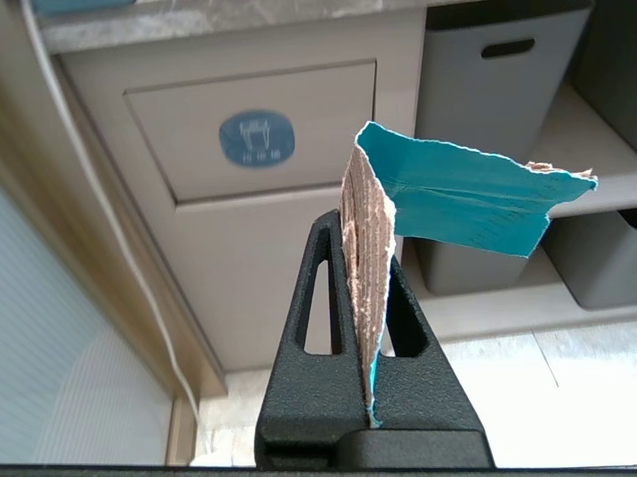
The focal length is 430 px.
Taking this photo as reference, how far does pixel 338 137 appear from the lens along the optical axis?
611 millimetres

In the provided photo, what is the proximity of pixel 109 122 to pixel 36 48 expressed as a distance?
0.13 m

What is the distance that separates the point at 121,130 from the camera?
1.808ft

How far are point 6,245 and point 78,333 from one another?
17.6 cm

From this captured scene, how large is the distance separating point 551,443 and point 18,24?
113.6 centimetres

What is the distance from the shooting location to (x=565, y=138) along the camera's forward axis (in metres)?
0.91

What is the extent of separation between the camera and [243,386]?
107.2cm

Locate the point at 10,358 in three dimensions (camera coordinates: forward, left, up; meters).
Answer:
(0.467, 0.336, -0.131)

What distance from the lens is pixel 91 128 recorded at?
1.770 ft

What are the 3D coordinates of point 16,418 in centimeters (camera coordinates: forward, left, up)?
(46.6, 33.0, -19.6)

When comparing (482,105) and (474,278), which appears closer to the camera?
(482,105)

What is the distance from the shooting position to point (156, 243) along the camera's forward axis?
0.71 metres

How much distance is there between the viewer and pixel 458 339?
109.8cm

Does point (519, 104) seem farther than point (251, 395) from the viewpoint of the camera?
No

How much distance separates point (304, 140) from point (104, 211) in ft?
0.91

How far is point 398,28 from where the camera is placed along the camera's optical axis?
49.5 cm
